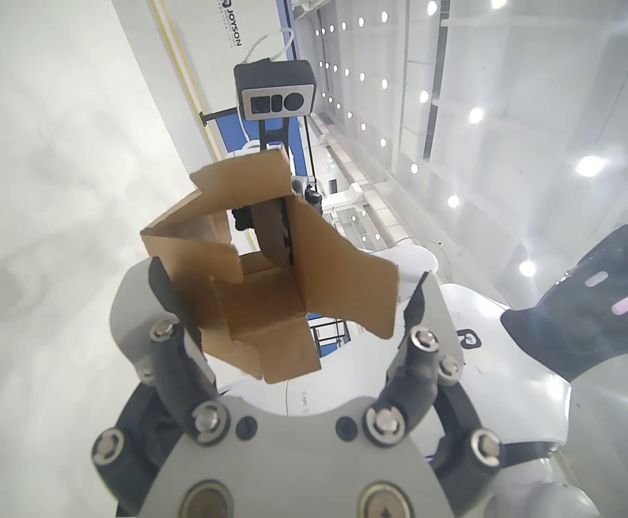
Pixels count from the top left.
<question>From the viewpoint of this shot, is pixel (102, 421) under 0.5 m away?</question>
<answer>yes</answer>
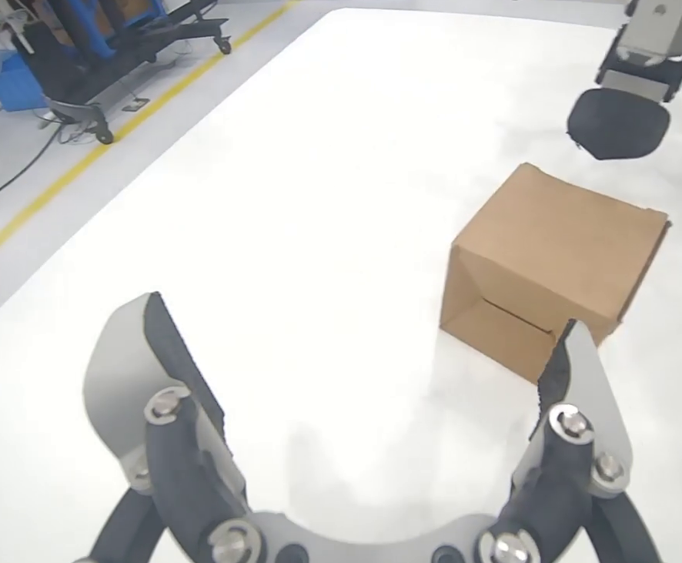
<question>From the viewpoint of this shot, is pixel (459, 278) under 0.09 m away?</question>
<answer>no</answer>
